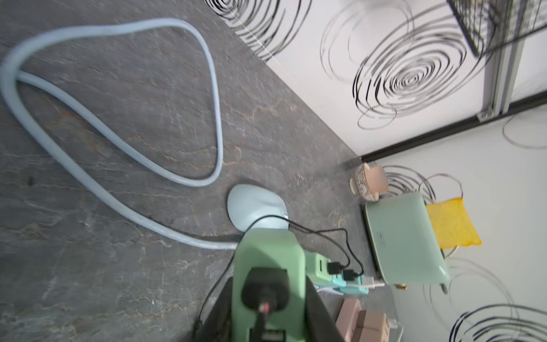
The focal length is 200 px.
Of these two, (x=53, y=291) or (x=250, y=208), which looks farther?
(x=250, y=208)

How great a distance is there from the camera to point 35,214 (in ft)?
0.43

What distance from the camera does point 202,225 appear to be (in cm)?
22.1

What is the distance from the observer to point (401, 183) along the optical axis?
0.80m

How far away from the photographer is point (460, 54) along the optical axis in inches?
19.91

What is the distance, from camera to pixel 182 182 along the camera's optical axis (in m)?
0.21

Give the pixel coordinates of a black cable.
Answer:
(258,325)

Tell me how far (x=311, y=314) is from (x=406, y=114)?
0.78m

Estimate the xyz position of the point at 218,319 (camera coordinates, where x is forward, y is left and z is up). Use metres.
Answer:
(0.066, 0.018, -0.046)

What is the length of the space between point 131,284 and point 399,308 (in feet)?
2.74

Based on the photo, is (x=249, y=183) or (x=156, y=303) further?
(x=249, y=183)

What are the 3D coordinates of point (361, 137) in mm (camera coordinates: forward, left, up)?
(785, -334, 119)

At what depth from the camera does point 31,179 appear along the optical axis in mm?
133

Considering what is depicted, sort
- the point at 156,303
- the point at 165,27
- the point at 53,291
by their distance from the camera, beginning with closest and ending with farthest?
1. the point at 53,291
2. the point at 156,303
3. the point at 165,27

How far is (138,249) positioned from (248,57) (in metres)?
0.36

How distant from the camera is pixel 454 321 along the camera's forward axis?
2.014ft

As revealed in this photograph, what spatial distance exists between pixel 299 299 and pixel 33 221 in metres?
0.18

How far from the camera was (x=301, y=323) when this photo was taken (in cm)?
7.1
